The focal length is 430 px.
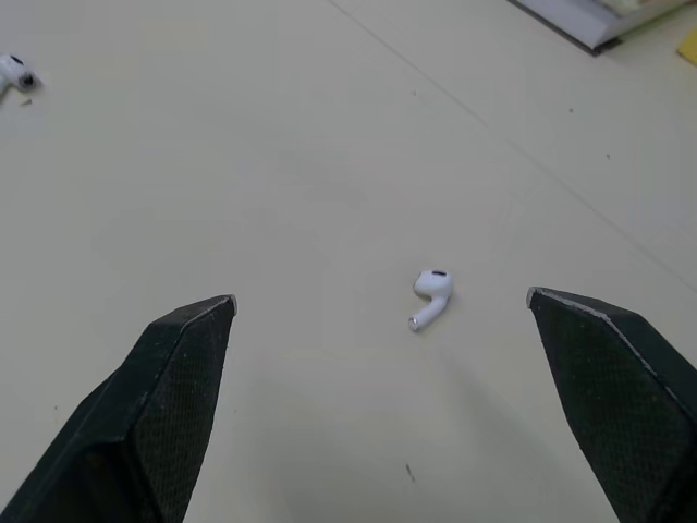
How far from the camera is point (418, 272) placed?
0.198 m

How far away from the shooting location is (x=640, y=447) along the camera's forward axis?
0.065m

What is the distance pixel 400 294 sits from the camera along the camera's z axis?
19.0 cm

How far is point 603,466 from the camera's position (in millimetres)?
74

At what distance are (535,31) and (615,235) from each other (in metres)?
0.209

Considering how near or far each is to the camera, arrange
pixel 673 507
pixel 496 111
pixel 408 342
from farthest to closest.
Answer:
pixel 496 111 → pixel 408 342 → pixel 673 507

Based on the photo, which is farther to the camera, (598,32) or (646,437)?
(598,32)

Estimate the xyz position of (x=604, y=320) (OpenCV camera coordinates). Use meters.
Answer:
(0.046, 0.010, 0.075)

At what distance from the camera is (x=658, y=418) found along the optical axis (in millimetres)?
61

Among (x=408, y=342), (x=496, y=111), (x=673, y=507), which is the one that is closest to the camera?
(x=673, y=507)

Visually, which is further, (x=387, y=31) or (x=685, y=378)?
(x=387, y=31)

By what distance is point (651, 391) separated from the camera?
0.063m

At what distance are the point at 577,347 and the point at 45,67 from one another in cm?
29.0

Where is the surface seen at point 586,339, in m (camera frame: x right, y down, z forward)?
(0.045, 0.014, 0.079)

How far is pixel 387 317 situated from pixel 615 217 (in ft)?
0.519

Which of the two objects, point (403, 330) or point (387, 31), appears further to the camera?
point (387, 31)

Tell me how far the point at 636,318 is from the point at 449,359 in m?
0.104

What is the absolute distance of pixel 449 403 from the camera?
0.514 ft

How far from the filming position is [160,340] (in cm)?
7.1

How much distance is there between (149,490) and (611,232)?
253mm

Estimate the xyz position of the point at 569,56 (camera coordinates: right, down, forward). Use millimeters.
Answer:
(176, -166, 333)

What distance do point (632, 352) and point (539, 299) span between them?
0.033 metres

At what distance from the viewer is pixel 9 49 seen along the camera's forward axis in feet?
0.768
